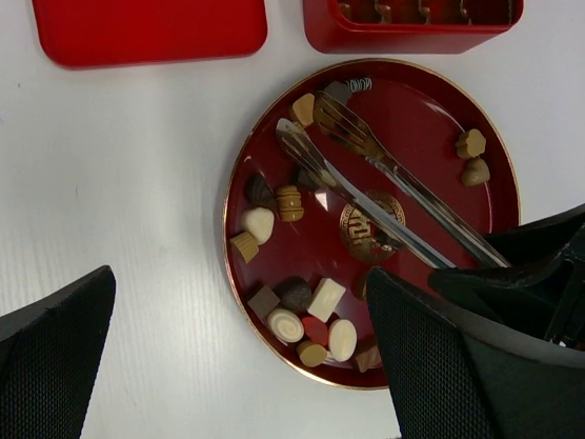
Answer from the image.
The width of the chocolate is 1.0 inches.
The direct distance between the red box located at (406, 39) and the round red plate located at (427, 120) works out to 3.3 inches.
The real-world length of the chocolate comes to approximately 1.4 inches.
